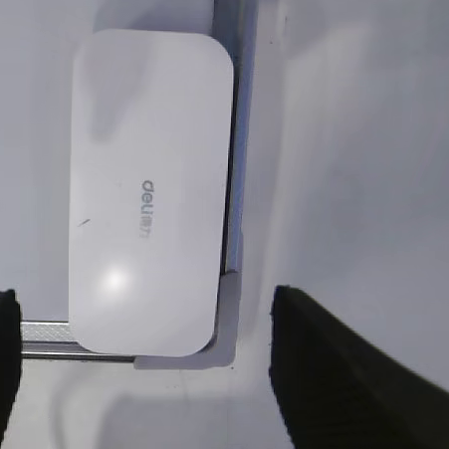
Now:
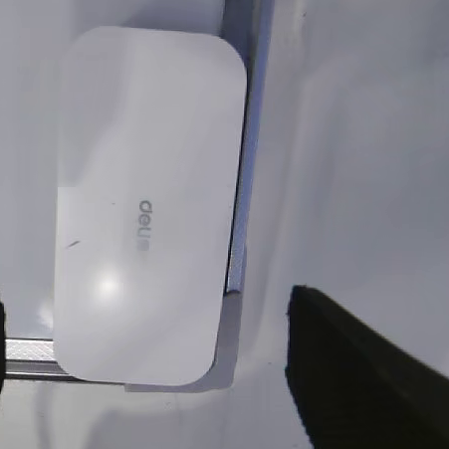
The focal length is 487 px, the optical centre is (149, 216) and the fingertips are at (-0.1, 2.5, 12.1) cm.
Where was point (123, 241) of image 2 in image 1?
[129, 220]
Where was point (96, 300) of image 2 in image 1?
[104, 278]
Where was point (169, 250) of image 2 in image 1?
[170, 226]
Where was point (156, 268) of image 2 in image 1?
[158, 244]
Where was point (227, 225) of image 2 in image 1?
[221, 202]
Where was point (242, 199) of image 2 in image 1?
[235, 179]
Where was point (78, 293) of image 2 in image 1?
[89, 269]
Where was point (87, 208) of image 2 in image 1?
[95, 189]
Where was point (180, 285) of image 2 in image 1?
[180, 259]
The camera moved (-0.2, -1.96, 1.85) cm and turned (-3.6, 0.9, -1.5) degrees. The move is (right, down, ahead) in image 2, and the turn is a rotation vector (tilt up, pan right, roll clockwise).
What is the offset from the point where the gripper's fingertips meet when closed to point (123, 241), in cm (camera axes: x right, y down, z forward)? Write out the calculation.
Same point in image 1: (129, 220)
Lens distortion: small
With the camera's turn undone = (129, 220) rotated by (3.6, -0.9, 1.5) degrees = (122, 189)
Disparity in y = 189 - 241 = -52 px
Pixels from centre = 189 - 216 = -27 px
Depth = (focal length × move down - pixels from centre × move ahead) / disparity = (487 × (-1.96) - (-27) × 1.85) / (-52) = (-954.52 - (-49.95)) / (-52) = -904.57 / (-52) = 17.4 cm
Right of the camera = (x - centre x) × depth / focal length = (123 - 149) × 17.4 / 487 = -0.9 cm
Down from the camera = (y - centre y) × depth / focal length = (241 - 216) × 17.4 / 487 = 0.9 cm
From the fingertips = (right, down, depth) - fingertips = (-0.9, 0.9, 17.4) - (-0.1, 2.5, 12.1) = (-0.8, -1.6, 5.3) cm
Between the fingers? no
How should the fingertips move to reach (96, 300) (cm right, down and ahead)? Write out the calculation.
Same point in image 1: (104, 278)
Lens distortion: small
With the camera's turn undone = (104, 278) rotated by (3.6, -0.9, 1.5) degrees = (95, 246)
Disparity in y = 246 - 300 = -54 px
Pixels from centre = 246 - 216 = 30 px
Depth = (focal length × move down - pixels from centre × move ahead) / disparity = (487 × (-1.96) - 30 × 1.85) / (-54) = (-954.52 - 55.5) / (-54) = -1010.02 / (-54) = 18.7 cm
Right of the camera = (x - centre x) × depth / focal length = (96 - 149) × 18.7 / 487 = -2.0 cm
Down from the camera = (y - centre y) × depth / focal length = (300 - 216) × 18.7 / 487 = 3.2 cm
From the fingertips = (right, down, depth) - fingertips = (-2.0, 3.2, 18.7) - (-0.1, 2.5, 12.1) = (-1.9, 0.7, 6.6) cm
Between the fingers? no
